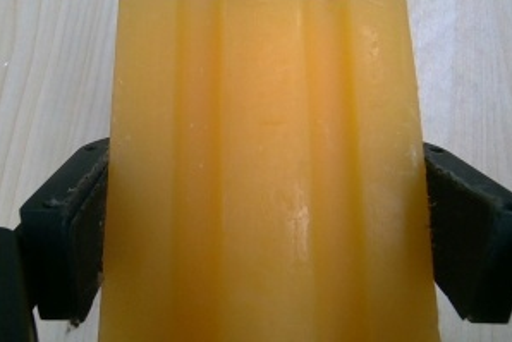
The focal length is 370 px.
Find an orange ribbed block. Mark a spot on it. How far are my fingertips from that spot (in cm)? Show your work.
Where the fingertips would meet: pixel (257, 160), depth: about 11.4 cm
Orange ribbed block: pixel (265, 143), depth: about 7.7 cm
Ahead = object depth - fingertip depth = 7.7 - 11.4 = -3.7 cm
Right of the fingertips: about -0.1 cm
Down from the fingertips: about -0.6 cm
Distance = sqrt(ahead^2 + right^2 + down^2) = sqrt((-3.7)^2 + (-0.1)^2 + (-0.6)^2) = 3.7 cm
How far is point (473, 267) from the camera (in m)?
0.07
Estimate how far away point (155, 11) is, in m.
0.09
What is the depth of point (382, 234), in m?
0.07
